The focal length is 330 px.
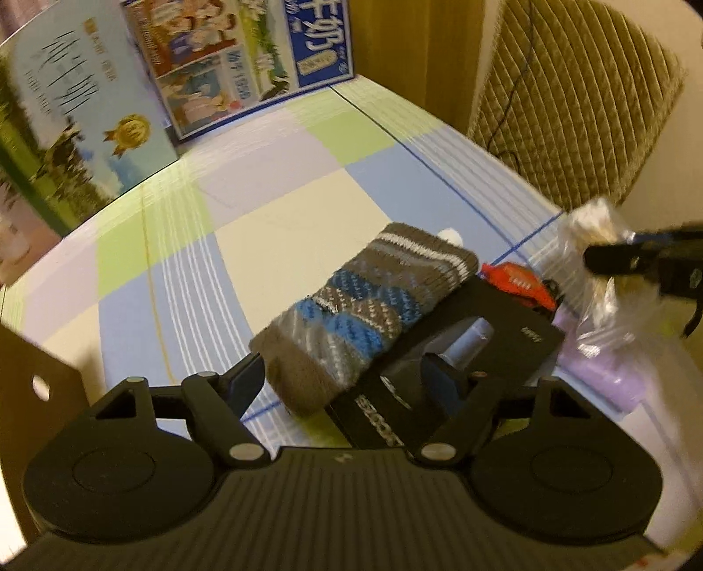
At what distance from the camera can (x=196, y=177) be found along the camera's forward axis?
34.0cm

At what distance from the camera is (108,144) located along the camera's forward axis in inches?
11.30

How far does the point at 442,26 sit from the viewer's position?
1.777 feet

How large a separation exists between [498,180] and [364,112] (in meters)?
0.191

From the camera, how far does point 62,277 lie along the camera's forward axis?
284 millimetres

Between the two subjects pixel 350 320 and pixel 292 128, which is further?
pixel 292 128

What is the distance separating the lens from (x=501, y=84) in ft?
1.943

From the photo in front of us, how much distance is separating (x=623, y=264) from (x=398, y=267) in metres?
0.131

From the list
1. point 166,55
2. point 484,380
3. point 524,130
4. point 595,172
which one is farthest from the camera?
point 524,130

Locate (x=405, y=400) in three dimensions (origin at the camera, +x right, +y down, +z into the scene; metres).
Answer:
(0.030, 0.059, 0.152)

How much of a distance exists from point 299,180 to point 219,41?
0.222 metres

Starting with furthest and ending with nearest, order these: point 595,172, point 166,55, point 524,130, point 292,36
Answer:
point 524,130 > point 595,172 > point 292,36 > point 166,55

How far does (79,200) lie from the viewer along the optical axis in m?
0.304

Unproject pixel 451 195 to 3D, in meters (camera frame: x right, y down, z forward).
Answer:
(0.102, -0.080, 0.293)

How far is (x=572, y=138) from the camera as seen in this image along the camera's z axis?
51.9 cm

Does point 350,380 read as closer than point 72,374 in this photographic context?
Yes

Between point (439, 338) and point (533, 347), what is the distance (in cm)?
5.3

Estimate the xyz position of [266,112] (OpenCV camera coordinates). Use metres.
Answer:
(-0.106, -0.231, 0.402)

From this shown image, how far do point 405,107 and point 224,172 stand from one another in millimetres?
242

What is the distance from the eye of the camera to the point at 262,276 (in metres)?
0.261

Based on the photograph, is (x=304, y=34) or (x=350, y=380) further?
(x=304, y=34)

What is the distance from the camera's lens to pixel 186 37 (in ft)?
0.910

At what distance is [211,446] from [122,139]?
38.5cm
